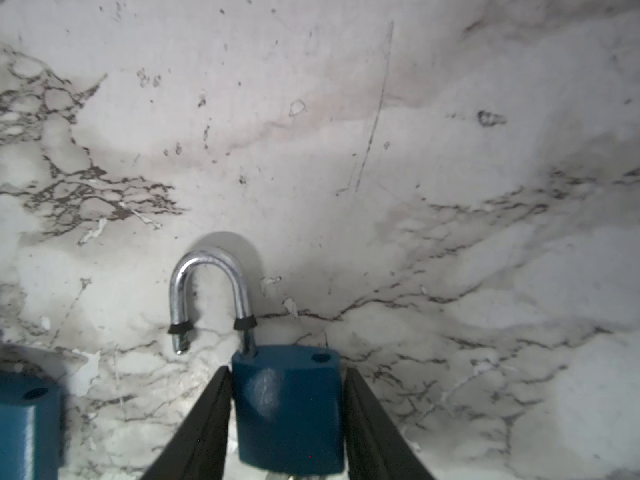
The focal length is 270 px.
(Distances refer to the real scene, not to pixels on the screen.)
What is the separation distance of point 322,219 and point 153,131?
7.2 centimetres

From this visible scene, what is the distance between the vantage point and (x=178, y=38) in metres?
0.092

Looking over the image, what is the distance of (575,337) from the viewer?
99 mm

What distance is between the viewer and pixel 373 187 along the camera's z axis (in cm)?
9.6

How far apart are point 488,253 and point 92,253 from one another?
148mm

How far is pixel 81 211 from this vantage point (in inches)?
3.85

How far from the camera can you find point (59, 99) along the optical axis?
94 millimetres

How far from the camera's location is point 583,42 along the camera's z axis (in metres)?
0.092

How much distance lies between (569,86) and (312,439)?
0.132 m

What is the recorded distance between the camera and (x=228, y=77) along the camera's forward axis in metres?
0.093

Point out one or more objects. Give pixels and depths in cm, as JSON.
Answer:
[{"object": "veined marble desk", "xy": [333, 125], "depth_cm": 9.4}, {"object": "smooth blue padlock", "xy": [289, 407], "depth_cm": 8.5}]

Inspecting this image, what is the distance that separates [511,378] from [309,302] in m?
0.072

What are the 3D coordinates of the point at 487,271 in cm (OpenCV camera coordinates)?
(5.6, 1.0, 9.8)

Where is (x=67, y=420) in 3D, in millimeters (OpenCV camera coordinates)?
(-106, 71, 104)

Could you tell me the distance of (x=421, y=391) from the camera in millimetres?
101
